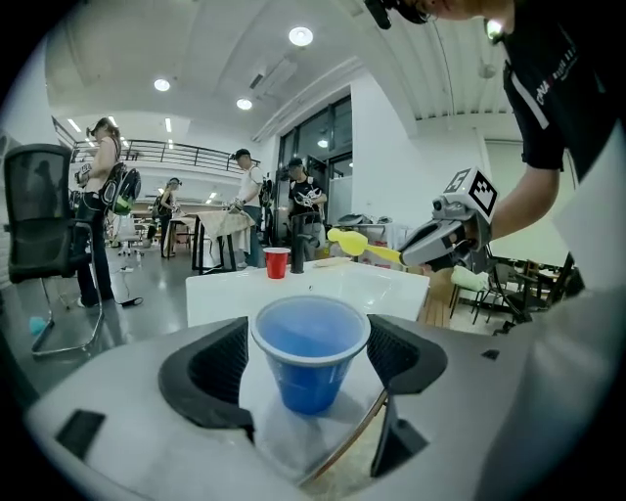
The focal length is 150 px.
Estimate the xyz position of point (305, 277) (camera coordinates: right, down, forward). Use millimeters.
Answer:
(-13, 90, 435)

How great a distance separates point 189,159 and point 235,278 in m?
5.964

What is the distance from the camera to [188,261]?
2076mm

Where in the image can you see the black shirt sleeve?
(539,135)

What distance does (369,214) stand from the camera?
2571mm

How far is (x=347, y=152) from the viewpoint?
120.29 inches

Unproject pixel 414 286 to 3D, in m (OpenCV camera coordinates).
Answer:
(0.319, 0.119, 0.390)

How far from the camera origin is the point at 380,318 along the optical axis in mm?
75

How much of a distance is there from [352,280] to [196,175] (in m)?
5.930

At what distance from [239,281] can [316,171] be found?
4.129 metres

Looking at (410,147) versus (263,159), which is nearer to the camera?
(410,147)

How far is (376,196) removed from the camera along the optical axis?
2447 millimetres

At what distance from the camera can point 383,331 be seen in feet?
0.207

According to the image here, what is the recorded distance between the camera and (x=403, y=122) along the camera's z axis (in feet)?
5.312

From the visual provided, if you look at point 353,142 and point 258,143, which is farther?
point 258,143

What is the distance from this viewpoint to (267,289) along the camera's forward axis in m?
0.329

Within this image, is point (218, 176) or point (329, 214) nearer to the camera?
point (329, 214)

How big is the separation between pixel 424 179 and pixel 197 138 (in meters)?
6.482
